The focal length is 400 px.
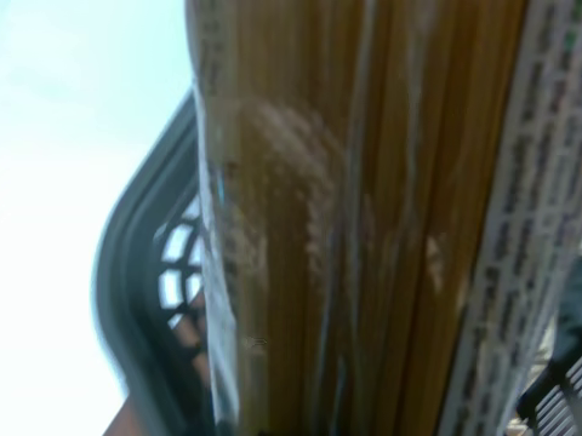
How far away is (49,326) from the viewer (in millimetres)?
489

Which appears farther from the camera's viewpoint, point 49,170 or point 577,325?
point 49,170

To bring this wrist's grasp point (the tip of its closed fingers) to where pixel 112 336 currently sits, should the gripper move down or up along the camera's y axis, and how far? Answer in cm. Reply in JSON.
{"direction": "down", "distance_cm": 4.1}

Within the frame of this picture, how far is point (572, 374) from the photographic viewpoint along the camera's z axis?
272 mm

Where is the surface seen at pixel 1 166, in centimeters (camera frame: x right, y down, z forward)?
(-25.7, -4.6, 37.1)

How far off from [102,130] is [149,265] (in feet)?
0.655

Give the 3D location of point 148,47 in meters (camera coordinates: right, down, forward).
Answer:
(-0.135, -0.162, 0.386)

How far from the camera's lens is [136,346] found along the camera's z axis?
0.837ft

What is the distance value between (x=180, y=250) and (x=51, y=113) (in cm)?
19.7

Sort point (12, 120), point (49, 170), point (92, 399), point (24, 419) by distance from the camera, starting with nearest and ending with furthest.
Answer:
point (12, 120)
point (49, 170)
point (24, 419)
point (92, 399)

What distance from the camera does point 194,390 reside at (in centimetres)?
25.1

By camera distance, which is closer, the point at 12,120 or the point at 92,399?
the point at 12,120

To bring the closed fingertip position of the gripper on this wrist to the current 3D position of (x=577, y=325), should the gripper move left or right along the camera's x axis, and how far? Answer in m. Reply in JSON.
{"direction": "right", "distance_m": 0.217}

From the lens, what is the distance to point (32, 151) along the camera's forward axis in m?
0.378

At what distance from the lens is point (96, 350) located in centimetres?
55.5

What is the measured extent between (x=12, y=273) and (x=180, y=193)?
0.902 ft

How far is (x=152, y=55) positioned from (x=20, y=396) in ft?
1.478

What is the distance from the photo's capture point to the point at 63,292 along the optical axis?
1.568 ft

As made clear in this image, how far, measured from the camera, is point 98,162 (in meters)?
0.423

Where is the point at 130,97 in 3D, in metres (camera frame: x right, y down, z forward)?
(-0.158, -0.119, 0.402)

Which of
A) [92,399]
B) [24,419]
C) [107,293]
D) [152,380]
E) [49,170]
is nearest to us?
[152,380]

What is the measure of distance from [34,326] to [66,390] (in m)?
0.135

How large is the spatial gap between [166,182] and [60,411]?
477 mm

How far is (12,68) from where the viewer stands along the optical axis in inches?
13.28

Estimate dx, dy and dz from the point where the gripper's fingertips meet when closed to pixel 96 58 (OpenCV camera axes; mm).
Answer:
(-180, -176, 270)

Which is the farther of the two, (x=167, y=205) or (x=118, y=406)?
(x=118, y=406)

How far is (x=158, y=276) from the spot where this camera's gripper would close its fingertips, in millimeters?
210
